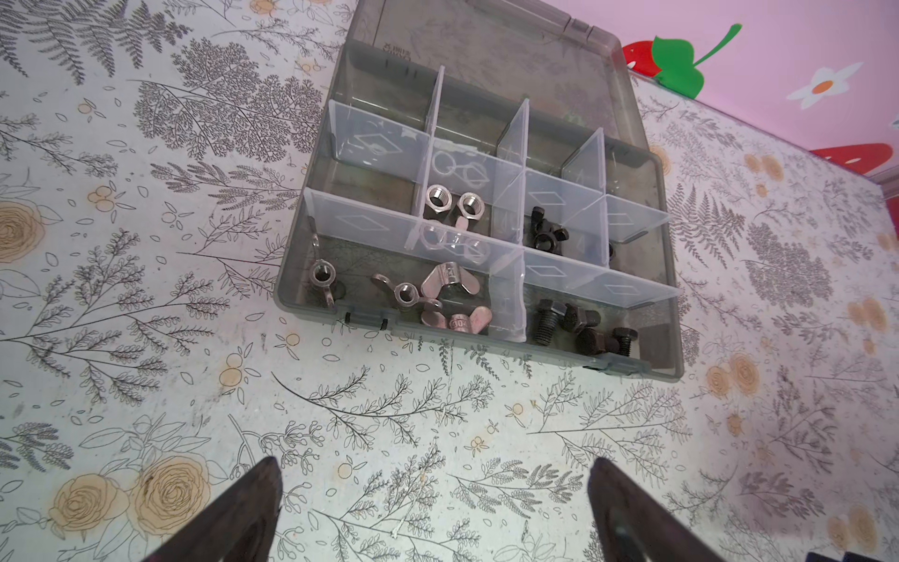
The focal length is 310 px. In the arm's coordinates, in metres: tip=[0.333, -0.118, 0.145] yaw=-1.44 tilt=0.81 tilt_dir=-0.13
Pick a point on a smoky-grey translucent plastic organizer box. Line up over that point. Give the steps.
Smoky-grey translucent plastic organizer box: at (519, 145)
Going straight down, the gripper lands at: (381, 435)
Error right in the image ~ 0.093 m
Error up in the image ~ 0.202 m
Image right, in the arm's axes = (cos(yaw), sin(yaw)) = (cos(-1.44), sin(-1.44)) = (0.130, -0.991)
Image up, in the arm's axes = (-sin(yaw), cos(yaw)) = (0.991, 0.130)
Move = error right * image right + error up * image up = 0.093 * (0.130, -0.991) + 0.202 * (0.991, 0.130) = (0.212, -0.066) m
Target = tip + move = (0.333, -0.118) + (0.212, -0.066) = (0.545, -0.184) m
Length of the move = sqrt(0.212**2 + (-0.066)**2) = 0.222 m
Lined up already (within 0.02 m)? 0.222 >= 0.02, so no
